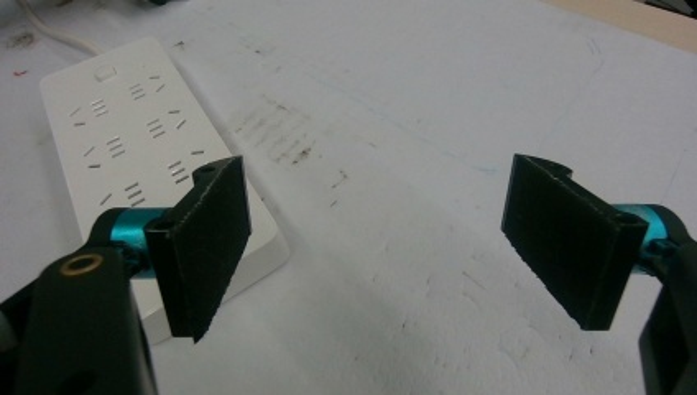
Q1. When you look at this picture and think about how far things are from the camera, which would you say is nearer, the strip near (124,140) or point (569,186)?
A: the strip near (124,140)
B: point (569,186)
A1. B

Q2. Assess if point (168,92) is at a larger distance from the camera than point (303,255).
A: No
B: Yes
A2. B

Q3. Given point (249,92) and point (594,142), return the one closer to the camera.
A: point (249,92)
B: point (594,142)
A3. B

